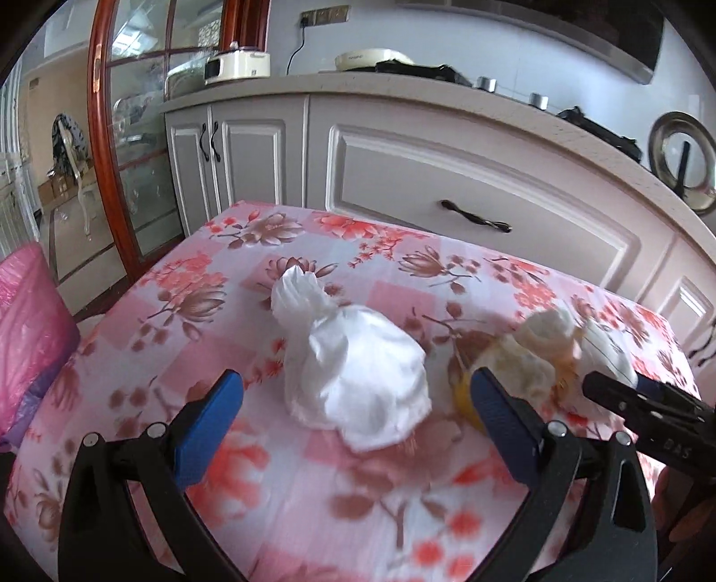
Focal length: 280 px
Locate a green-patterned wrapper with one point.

This photo doesn't show any green-patterned wrapper.

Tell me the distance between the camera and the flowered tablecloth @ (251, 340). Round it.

Roughly 19 centimeters.

